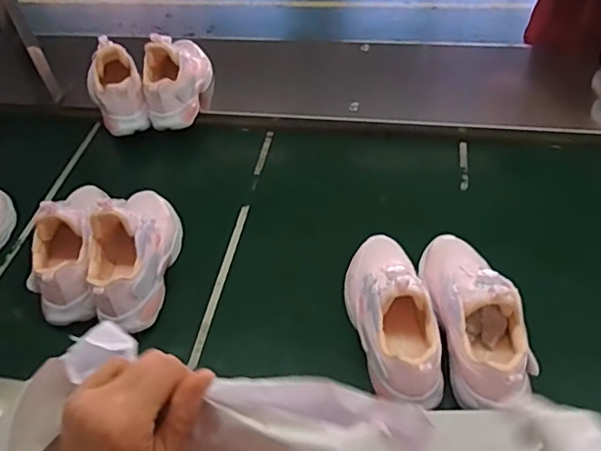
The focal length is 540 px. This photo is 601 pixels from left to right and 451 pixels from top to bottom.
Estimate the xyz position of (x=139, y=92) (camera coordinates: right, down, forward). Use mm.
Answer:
(-255, -210, 863)

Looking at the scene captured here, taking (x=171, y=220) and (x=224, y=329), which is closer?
(x=224, y=329)

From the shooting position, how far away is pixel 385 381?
0.546 meters

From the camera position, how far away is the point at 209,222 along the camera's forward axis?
3.038ft

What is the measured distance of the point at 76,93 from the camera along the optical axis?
1023mm

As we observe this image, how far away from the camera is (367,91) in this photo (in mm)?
1276

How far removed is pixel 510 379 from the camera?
1.666 feet

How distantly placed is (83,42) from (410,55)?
0.687 metres

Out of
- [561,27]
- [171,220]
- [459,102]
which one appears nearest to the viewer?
[171,220]

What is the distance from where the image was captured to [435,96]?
1.241 metres

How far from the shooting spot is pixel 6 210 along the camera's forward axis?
806mm

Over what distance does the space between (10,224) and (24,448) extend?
0.546 metres

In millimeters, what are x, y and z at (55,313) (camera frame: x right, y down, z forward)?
(-300, 108, 667)

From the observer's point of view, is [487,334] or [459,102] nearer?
[487,334]

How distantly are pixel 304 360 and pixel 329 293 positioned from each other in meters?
0.098

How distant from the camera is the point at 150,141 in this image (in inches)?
37.25

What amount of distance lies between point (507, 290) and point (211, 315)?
35.4 centimetres

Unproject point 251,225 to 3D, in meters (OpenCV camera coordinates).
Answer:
(-0.070, 0.001, 0.783)

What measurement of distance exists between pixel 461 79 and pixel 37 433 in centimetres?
110.3

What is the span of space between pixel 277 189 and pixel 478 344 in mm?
373

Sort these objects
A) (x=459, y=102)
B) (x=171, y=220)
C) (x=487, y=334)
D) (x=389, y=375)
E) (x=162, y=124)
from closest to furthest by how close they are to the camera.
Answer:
1. (x=389, y=375)
2. (x=487, y=334)
3. (x=171, y=220)
4. (x=162, y=124)
5. (x=459, y=102)

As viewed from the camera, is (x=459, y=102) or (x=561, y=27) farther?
(x=459, y=102)

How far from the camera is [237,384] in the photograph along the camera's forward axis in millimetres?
320
